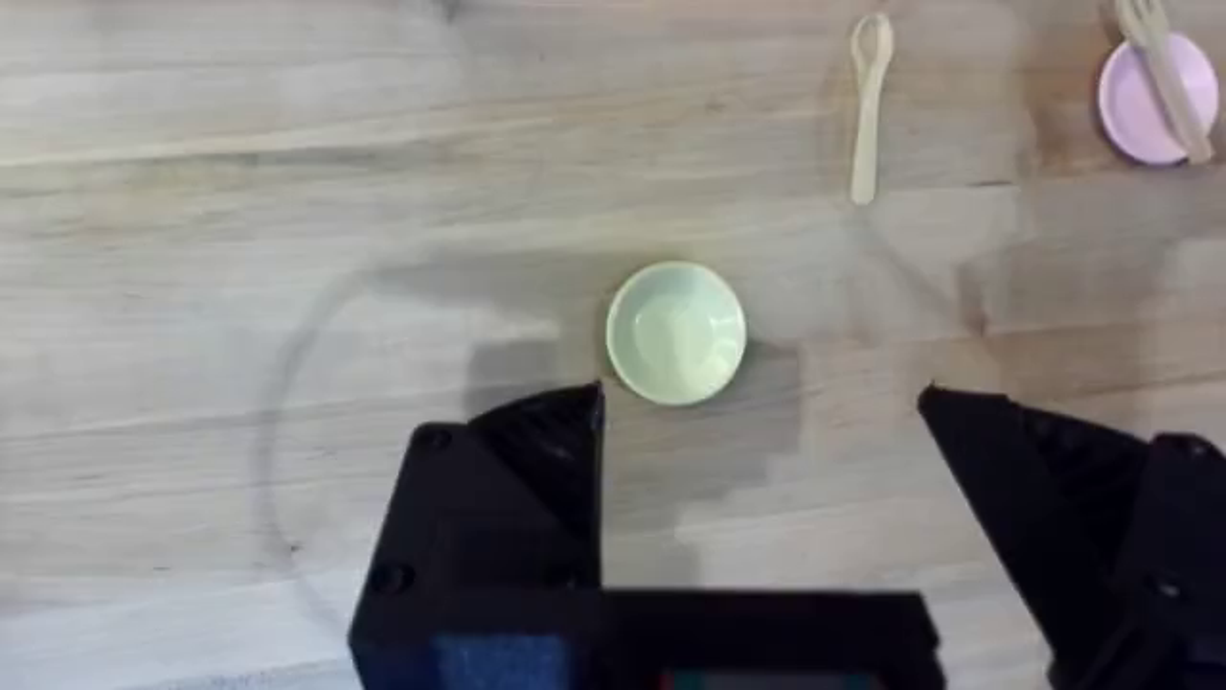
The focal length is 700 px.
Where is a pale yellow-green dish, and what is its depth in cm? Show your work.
Location: (677, 334)
Edge pixels: (675, 261), (675, 405)
Size in the image = 405 - 261 = 144 px
Real size ≈ 8.1 cm
Depth = focal length * real size / size in the image = 700 * 8.1 / 144 = 39.4 cm
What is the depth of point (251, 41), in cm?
37.1
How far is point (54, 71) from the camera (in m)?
0.359
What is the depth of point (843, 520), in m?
0.417
